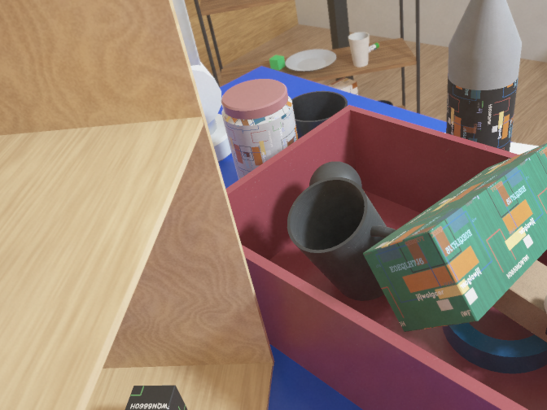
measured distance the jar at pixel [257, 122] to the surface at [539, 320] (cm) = 37.1
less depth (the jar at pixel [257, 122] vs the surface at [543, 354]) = surface at [543, 354]
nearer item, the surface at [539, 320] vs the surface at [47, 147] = surface at [47, 147]
